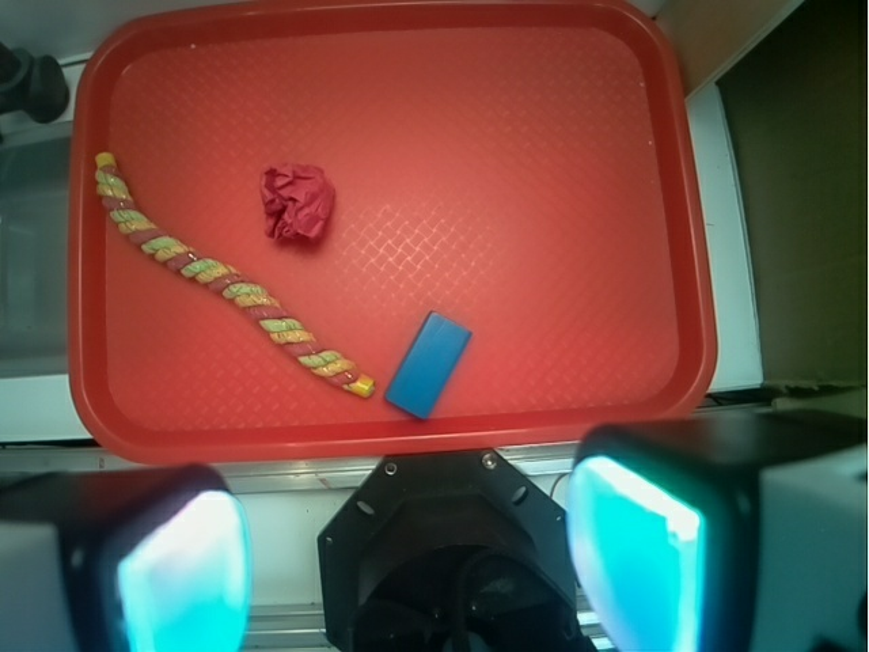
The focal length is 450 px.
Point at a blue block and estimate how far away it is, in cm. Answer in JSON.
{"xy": [428, 364], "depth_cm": 27.0}
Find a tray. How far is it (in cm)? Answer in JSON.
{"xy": [543, 204], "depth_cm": 29.4}
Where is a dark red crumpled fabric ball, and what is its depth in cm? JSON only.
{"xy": [300, 203], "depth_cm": 24.8}
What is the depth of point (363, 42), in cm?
29.8
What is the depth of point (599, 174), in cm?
29.7
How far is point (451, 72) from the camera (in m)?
0.298
